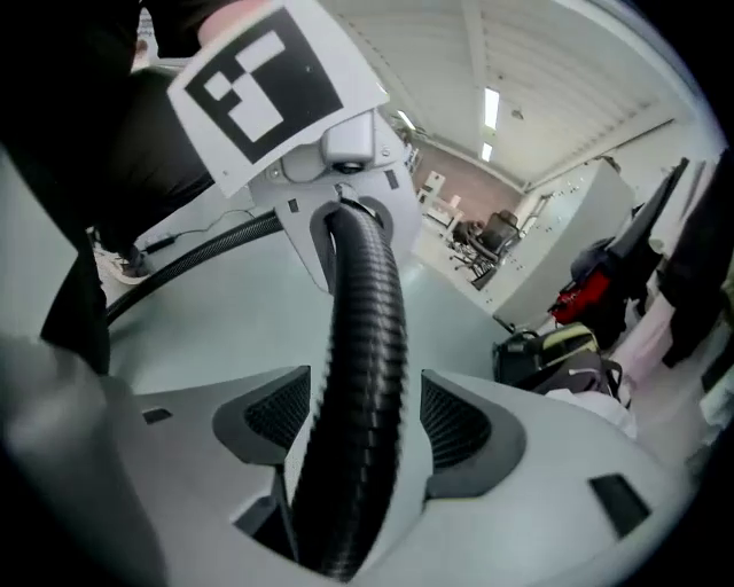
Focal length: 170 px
Which is nearer in depth, the spot at pixel (207, 305) or the spot at pixel (444, 225)?
The spot at pixel (207, 305)
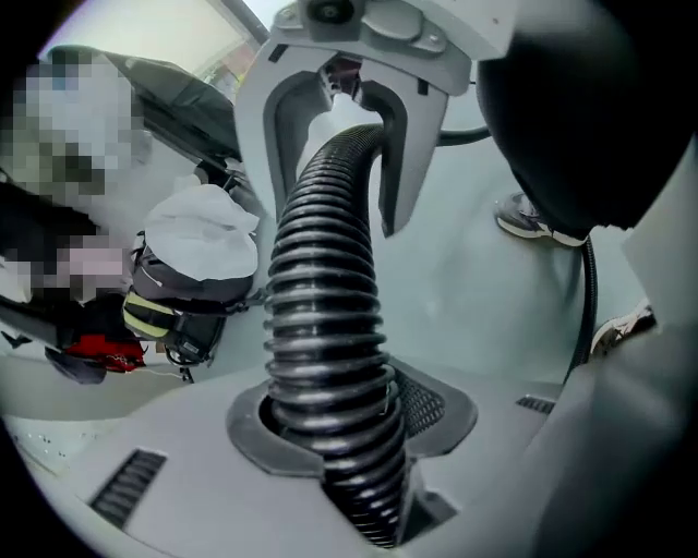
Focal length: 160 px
Which is nearer in depth, the spot at pixel (272, 232) or the white cap located at (196, 262)?
The white cap located at (196, 262)
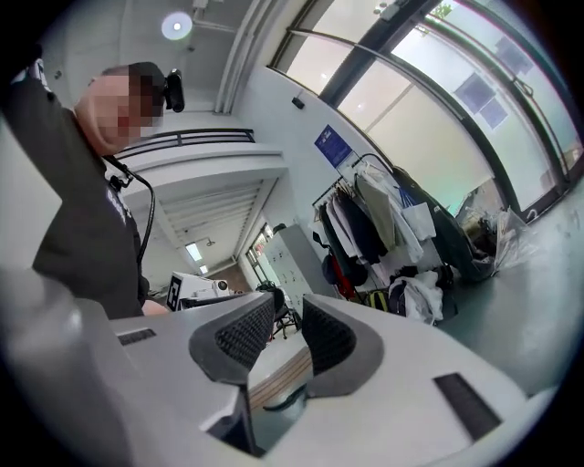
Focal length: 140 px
Which is nearer in depth, the rack located at (374, 219) or the spot at pixel (345, 150)?
The rack located at (374, 219)
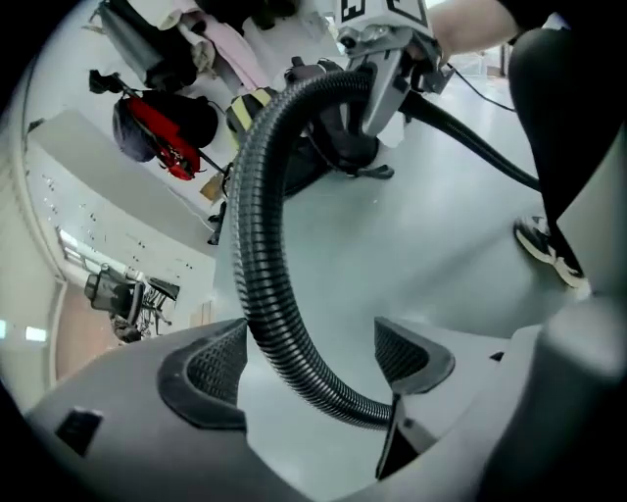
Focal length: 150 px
Which is nearer in depth, the spot at pixel (417, 269) or the spot at pixel (409, 168)?
The spot at pixel (417, 269)
